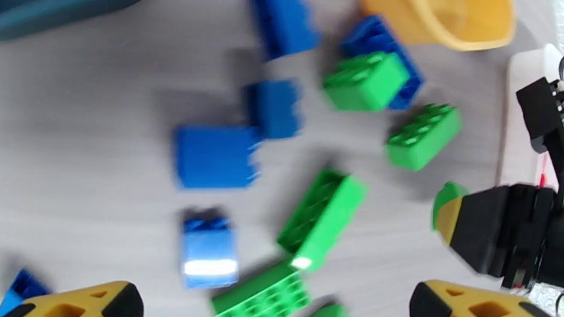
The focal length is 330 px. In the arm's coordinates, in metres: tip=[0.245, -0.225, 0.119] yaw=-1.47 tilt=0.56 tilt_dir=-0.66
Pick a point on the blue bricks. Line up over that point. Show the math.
Blue bricks: pixel (213, 157)
Where the gripper would land: (199, 225)
Gap right in the picture ≈ 0.004 m
Gap up in the picture ≈ 0.041 m
Picture right, in the arm's axes = (cos(yaw), sin(yaw)) = (cos(-1.47), sin(-1.47)) = (0.101, -0.995)
Picture up, in the arm's axes = (-sin(yaw), cos(yaw)) = (0.995, 0.101)
Move = gap right * picture right + gap up * picture up = 0.004 * (0.101, -0.995) + 0.041 * (0.995, 0.101) = (0.041, 0.000) m
New position = tip + move = (0.245, -0.225) + (0.041, 0.000) = (0.286, -0.225) m
Distance to move = sqrt(0.041^2 + 0.000^2) = 0.041 m
Lined up to begin with (within 0.02 m)? 0.041 >= 0.02, so no
